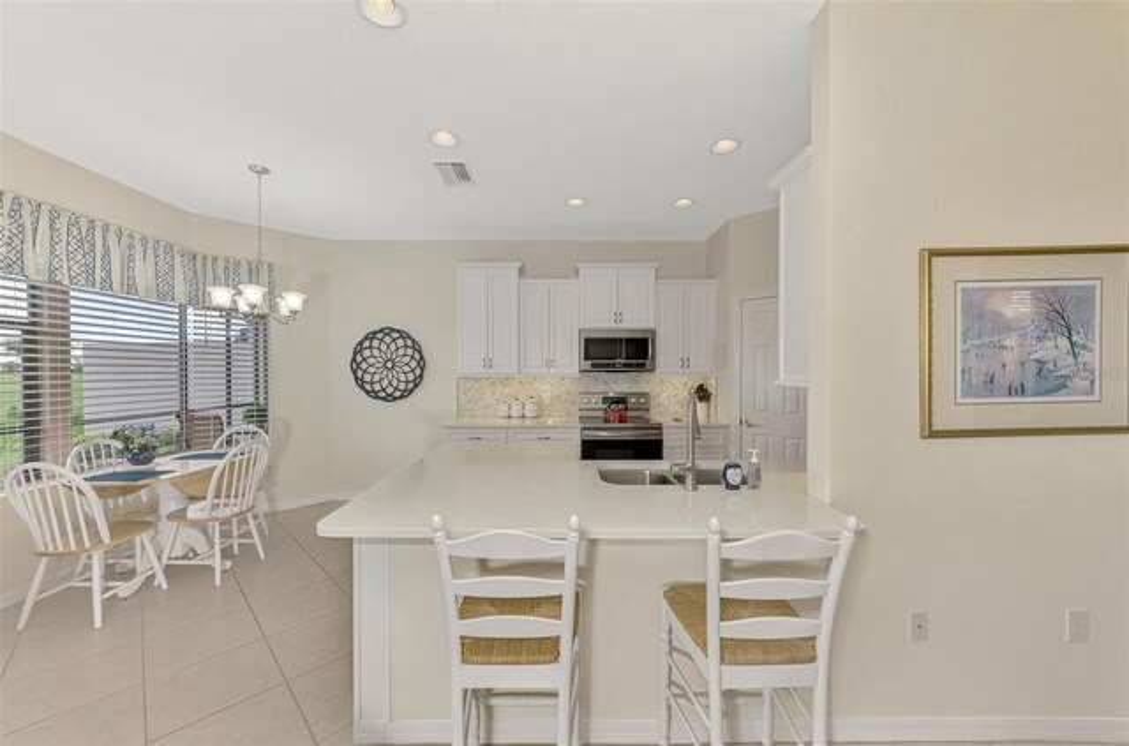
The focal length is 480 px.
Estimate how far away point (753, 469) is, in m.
2.096
